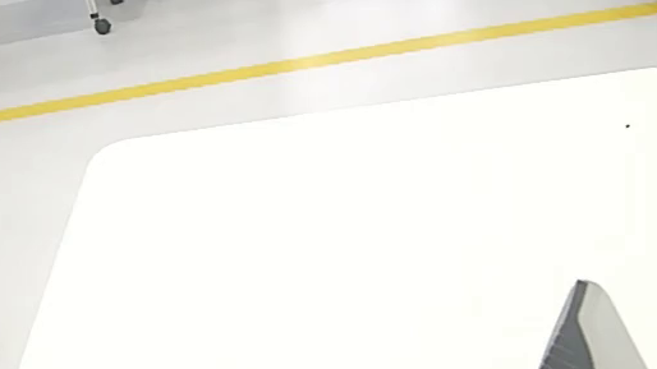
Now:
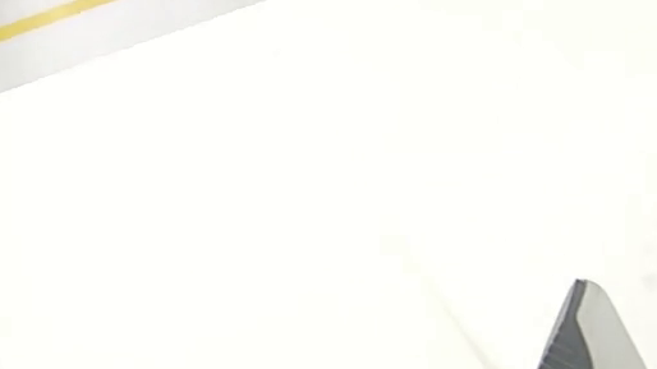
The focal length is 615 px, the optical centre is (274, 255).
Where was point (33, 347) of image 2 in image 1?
[360, 339]
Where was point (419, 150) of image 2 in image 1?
out of view
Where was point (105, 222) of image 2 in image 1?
[442, 243]
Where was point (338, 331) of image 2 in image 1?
out of view
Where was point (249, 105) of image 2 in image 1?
[603, 165]
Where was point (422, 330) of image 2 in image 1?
out of view
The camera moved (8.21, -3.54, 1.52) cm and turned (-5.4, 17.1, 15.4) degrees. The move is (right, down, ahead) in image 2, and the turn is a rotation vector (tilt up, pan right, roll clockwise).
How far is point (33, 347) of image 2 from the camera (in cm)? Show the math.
Match in image 1: (360, 339)
Lens distortion: small
With the camera's turn undone = (360, 339) rotated by (5.4, -17.1, -15.4) degrees = (189, 280)
Disparity in x = 189 - 33 = 156 px
Pixels from centre = 189 - 274 = -85 px
Depth = (focal length × move right - pixels from centre × move ahead) / disparity = (615 × 8.21 - (-85) × 1.52) / 156 = (5049.15 - (-129.2)) / 156 = 5178.35 / 156 = 33.2 cm
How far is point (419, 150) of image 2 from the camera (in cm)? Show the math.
Match in image 1: out of view, so can't triangulate
Depth ≈ 38.1 cm
